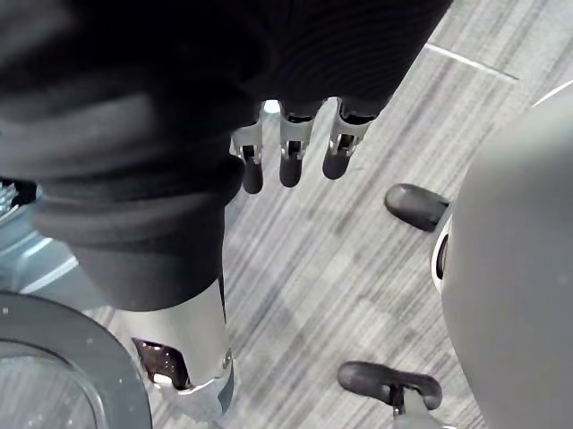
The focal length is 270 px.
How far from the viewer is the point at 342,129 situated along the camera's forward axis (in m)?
0.132

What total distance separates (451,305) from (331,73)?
5.31 inches

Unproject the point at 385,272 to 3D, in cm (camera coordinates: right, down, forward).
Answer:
(22.1, 10.0, 56.5)

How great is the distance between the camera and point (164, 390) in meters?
0.079

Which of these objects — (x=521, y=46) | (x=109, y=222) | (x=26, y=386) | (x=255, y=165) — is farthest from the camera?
(x=521, y=46)

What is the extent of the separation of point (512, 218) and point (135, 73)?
0.487 ft

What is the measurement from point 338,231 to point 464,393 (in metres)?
0.397

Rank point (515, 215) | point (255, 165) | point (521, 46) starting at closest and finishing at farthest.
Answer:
point (515, 215) → point (255, 165) → point (521, 46)

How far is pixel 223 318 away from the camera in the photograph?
0.271ft

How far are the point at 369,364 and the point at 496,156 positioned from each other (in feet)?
1.819

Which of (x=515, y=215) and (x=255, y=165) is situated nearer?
(x=515, y=215)

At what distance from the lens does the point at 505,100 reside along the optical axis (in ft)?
1.615

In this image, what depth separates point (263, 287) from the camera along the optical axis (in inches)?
25.64

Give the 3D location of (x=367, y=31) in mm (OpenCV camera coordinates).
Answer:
(20, -43, 61)

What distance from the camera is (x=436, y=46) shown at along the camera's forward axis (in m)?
0.523

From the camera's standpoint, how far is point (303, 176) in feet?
2.001

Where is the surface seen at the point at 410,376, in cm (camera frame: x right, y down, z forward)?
(26.5, 30.9, 54.9)

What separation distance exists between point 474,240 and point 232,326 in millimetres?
640

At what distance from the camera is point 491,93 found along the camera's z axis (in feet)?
1.635

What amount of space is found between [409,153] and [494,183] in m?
0.460

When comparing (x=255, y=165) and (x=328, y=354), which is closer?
(x=255, y=165)

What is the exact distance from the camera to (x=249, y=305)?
0.665m

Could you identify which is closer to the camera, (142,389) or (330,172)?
(330,172)
